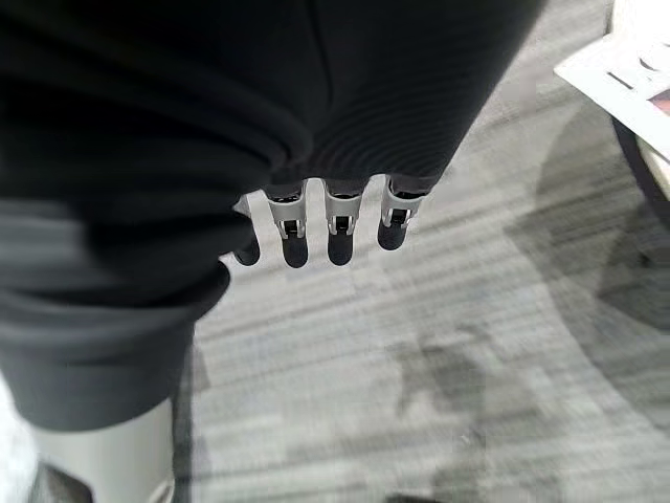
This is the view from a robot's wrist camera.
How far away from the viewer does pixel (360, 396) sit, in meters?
roughly 0.611 meters
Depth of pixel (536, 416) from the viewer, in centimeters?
roughly 50.6 centimeters
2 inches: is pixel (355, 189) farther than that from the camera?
yes
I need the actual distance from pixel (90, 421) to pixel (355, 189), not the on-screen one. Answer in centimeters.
roughly 10.2 centimeters
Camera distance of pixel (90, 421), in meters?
roughly 0.063 meters
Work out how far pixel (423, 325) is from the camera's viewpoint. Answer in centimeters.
roughly 59.5 centimeters
